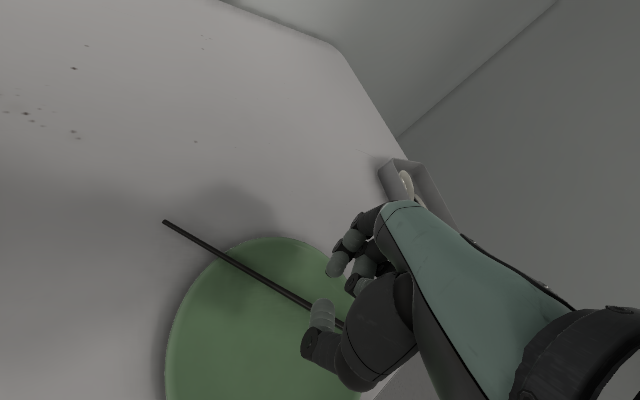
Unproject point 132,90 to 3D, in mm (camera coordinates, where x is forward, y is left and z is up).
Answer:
(244, 189, 111)

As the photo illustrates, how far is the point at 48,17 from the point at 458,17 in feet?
2.953

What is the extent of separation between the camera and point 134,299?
170 millimetres

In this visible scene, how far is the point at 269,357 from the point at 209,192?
156 mm

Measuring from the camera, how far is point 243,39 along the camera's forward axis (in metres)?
0.395

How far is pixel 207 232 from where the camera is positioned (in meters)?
0.218

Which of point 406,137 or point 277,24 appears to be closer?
point 277,24

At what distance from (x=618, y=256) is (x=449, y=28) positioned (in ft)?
3.179

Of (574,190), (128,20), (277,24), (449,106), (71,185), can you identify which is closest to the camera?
(71,185)

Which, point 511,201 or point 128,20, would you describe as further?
point 511,201

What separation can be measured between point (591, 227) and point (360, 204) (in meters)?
1.063

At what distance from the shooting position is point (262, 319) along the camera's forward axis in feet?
0.669

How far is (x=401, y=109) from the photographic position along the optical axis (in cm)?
108.6

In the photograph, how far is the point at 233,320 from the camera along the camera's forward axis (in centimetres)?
19.2

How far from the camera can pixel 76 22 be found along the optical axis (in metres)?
0.246

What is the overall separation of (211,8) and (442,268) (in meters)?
0.499

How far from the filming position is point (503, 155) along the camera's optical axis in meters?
1.031

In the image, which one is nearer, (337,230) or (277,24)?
(337,230)

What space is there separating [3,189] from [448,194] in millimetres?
1361

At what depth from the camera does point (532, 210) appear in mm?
989

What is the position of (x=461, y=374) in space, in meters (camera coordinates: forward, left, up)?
(0.060, -0.035, -0.044)

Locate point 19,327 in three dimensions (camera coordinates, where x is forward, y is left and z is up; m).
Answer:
(0.137, 0.170, -0.072)

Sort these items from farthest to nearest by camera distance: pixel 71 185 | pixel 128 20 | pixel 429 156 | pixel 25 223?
pixel 429 156 → pixel 128 20 → pixel 71 185 → pixel 25 223
